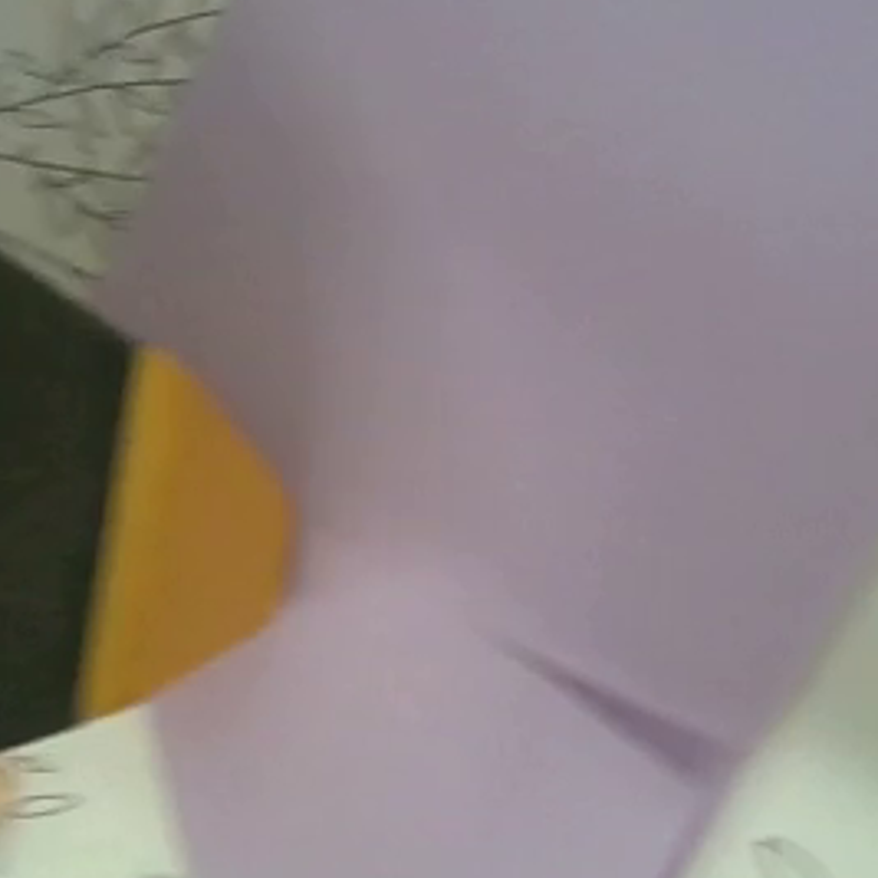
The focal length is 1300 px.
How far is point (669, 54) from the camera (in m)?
0.141
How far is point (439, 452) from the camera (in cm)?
15.1
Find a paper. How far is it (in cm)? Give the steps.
Position in the image: (649, 261)
Endpoints: (145, 203), (857, 588)
Apparent span = sqrt((857 - 145)**2 + (588 - 203)**2) = 809 px
Real span ~ 9.7 cm
Distance from the camera = focal length * real span / apparent span = 1300 * 9.7 / 809 = 15.6 cm
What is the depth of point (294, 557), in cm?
15.8
